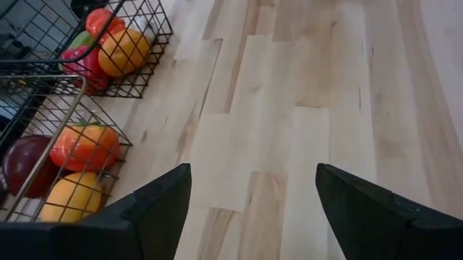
the red pepper at (98,80) vertical alignment error from the gripper axis, hand camera	0.2 cm up
the red pepper at (98,80) sideways correction	24.5 cm left
remaining stroke from the fingertips to the red pepper at (98,80)	31.2 cm
hand move to the fruit at (82,198)	19.3 cm left, then 11.7 cm down, then 14.0 cm forward
hand lateral shift for the tomato at (85,150)	19.3 cm left
remaining stroke from the fingertips to the tomato at (85,150)	16.5 cm
